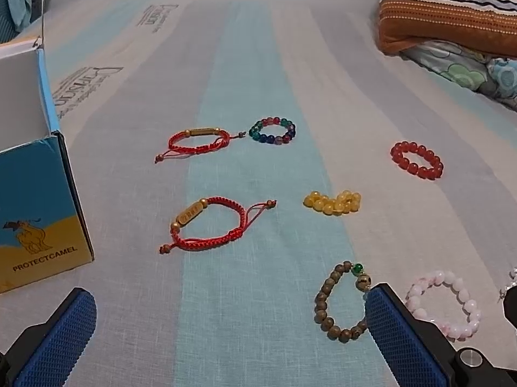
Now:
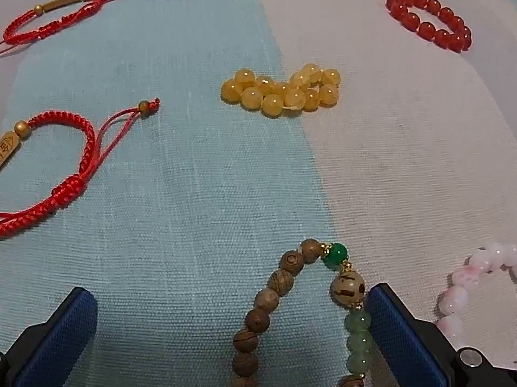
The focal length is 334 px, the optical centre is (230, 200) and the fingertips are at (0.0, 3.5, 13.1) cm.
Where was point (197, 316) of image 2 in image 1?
[299, 288]
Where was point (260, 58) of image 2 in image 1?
[321, 186]
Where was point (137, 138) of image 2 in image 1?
[266, 217]
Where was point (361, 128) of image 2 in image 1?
[370, 222]
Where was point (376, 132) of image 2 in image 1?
[377, 223]
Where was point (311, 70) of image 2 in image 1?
[346, 193]
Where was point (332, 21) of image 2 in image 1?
[358, 165]
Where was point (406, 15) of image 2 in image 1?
[402, 159]
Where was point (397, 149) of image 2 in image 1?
[388, 231]
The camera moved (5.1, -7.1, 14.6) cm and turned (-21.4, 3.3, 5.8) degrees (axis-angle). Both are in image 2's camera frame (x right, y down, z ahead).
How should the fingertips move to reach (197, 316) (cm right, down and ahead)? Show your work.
Same point in image 1: (299, 288)
Lens distortion: small
With the camera's turn undone = (299, 288) rotated by (21.4, -3.3, -5.8) degrees = (280, 155)
Shift in y = 155 − 316 = -161 px
Pixels from centre = 155 − 200 = -45 px
Depth = (focal length × move down − pixels from centre × move ahead) ÷ shift = (334 × (-7.1) − (-45) × 14.6) ÷ (-161) = (-2371.4 − (-657)) ÷ (-161) = -1714.4 ÷ (-161) = 10.6 cm
Right of the camera ≈ -1.1 cm
Down from the camera ≈ 3.9 cm
Offset = (right, down, depth) − fingertips = (-1.1, 3.9, 10.6) − (0.0, 3.5, 13.1) = (-1.1, 0.4, -2.5) cm
Between the fingers? yes
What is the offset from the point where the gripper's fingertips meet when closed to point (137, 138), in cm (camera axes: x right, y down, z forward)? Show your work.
Same point in image 1: (266, 217)
Lens distortion: small
With the camera's turn undone = (266, 217) rotated by (21.4, -3.3, -5.8) degrees = (243, 86)
Shift in x = 243 − 137 = 106 px
Pixels from centre = 243 − 230 = 13 px
Depth = (focal length × move right − pixels from centre × move ahead) ÷ shift = (334 × 5.1 − 13 × 14.6) ÷ 106 = (1703.4 − 189.8) ÷ 106 = 1513.6 ÷ 106 = 14.3 cm
Right of the camera ≈ -4.1 cm
Down from the camera ≈ -2.8 cm
Offset = (right, down, depth) − fingertips = (-4.1, -2.8, 14.3) − (0.0, 3.5, 13.1) = (-4.1, -6.3, 1.2) cm
Between the fingers? no
